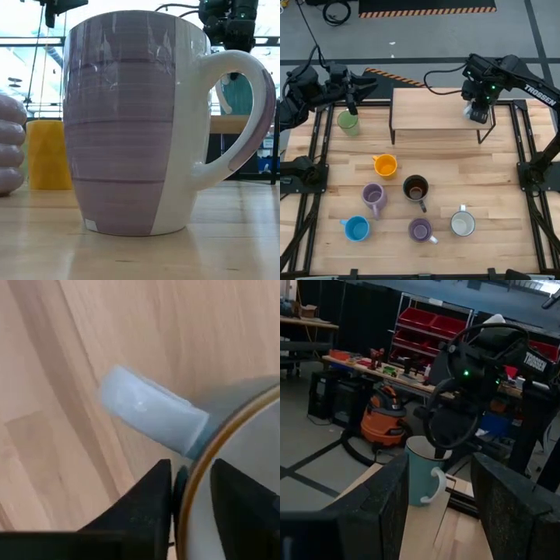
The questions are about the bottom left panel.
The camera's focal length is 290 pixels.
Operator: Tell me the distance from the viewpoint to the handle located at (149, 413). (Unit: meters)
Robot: Depth: 0.093 meters.
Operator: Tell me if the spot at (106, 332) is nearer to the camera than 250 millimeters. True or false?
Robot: True
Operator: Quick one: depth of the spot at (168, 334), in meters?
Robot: It's about 0.184 meters away.
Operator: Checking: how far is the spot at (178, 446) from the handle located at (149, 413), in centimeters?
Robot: Looks like 1.5 centimeters.
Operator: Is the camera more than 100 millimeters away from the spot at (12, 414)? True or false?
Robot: True
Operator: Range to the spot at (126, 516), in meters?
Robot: About 0.065 meters from the camera.
